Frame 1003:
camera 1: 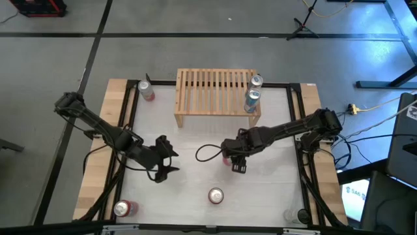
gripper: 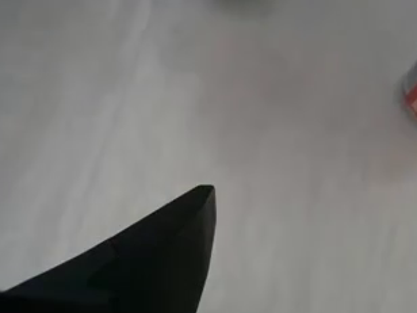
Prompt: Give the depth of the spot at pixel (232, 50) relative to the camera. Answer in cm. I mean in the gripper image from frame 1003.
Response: 32.6 cm.

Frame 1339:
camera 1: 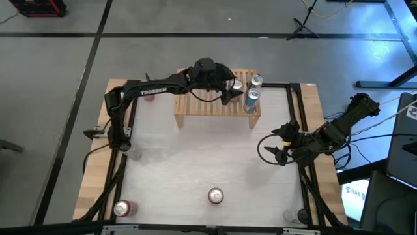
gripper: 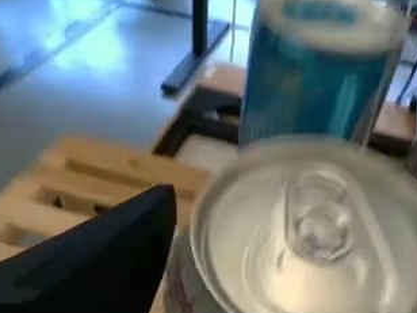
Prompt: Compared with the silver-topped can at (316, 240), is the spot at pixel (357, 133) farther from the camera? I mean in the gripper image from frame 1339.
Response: Yes.

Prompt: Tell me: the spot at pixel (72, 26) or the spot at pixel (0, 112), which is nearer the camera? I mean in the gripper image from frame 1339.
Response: The spot at pixel (0, 112).

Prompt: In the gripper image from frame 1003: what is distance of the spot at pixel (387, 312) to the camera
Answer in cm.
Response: 26.3 cm.

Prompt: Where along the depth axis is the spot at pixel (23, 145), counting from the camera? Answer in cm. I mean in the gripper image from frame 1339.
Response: 176.8 cm.

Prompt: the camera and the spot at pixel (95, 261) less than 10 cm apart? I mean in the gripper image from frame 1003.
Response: Yes.

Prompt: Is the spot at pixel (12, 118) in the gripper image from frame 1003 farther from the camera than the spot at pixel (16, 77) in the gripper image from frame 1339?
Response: No.

